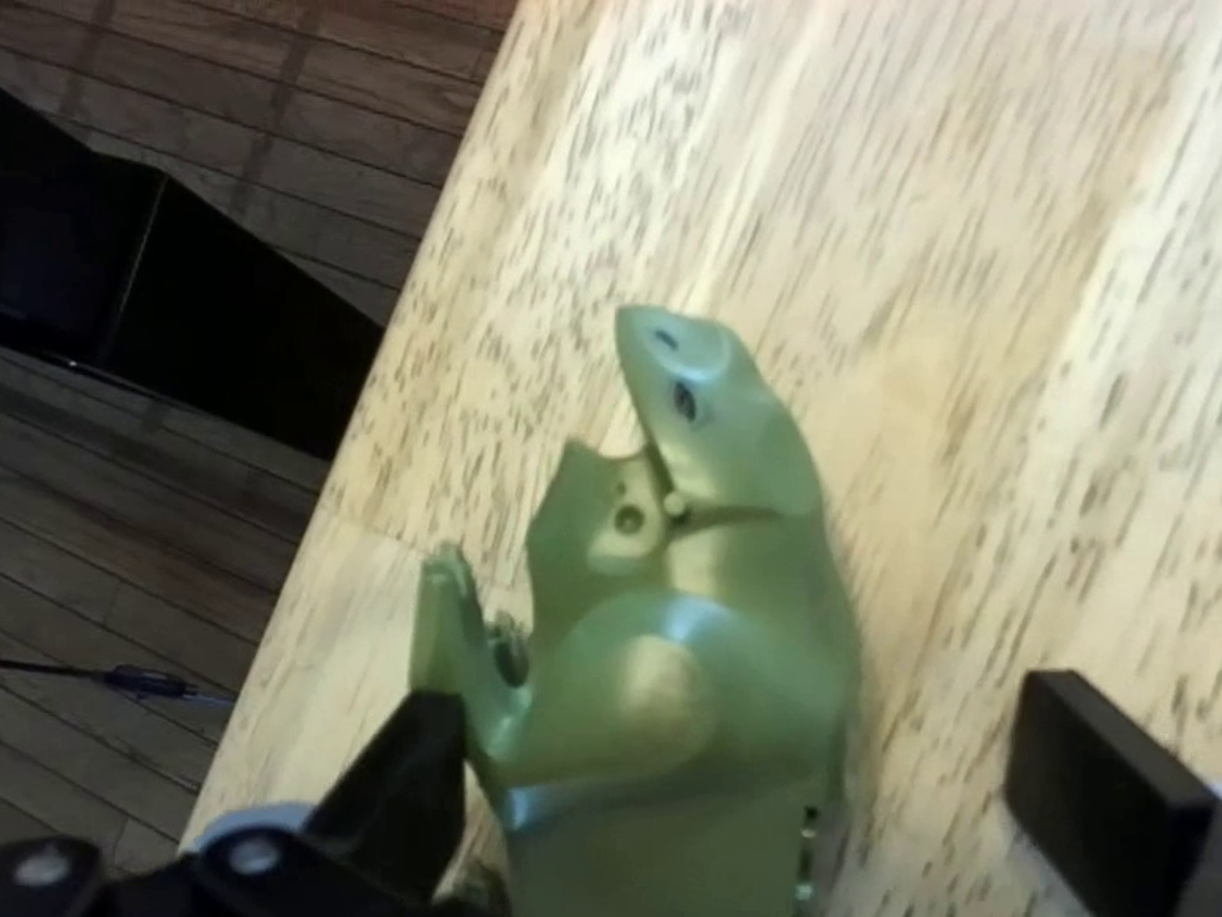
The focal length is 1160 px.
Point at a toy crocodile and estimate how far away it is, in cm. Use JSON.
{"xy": [666, 709], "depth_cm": 14.2}
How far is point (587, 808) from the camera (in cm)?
14.9
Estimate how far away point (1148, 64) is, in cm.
16.8
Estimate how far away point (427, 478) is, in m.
0.200
